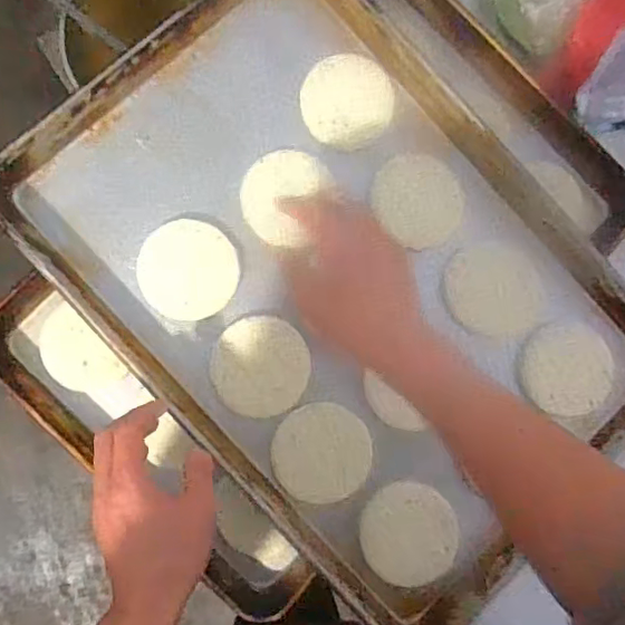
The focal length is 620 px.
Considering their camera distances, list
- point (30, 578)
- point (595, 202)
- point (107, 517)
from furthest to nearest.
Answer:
1. point (30, 578)
2. point (595, 202)
3. point (107, 517)

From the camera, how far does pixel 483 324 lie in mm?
635

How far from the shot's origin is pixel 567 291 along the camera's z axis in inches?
25.14

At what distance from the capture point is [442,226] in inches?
25.01

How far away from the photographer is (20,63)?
161.7cm

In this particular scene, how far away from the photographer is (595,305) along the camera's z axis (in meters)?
0.64

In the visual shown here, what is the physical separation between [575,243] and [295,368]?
302 mm

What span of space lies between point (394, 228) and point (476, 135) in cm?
12.1

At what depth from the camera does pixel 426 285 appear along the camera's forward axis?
2.099ft

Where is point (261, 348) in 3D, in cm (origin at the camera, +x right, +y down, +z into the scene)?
(-5.0, 3.5, 60.9)

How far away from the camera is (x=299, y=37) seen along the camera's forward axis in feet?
2.01

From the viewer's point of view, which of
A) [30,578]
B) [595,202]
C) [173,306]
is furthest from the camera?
[30,578]

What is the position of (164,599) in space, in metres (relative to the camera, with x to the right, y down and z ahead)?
(-0.104, 0.202, 0.445)

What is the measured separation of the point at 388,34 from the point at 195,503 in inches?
18.62

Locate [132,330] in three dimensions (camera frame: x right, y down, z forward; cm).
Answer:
(-17.4, 1.8, 60.1)

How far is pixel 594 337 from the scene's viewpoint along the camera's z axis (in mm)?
643

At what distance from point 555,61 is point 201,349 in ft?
1.61

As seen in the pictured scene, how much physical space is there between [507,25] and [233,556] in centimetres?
65.5

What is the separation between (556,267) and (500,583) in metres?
0.31

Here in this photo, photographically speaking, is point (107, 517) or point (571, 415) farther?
point (571, 415)

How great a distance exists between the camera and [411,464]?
0.63 m

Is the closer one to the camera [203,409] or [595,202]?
[203,409]
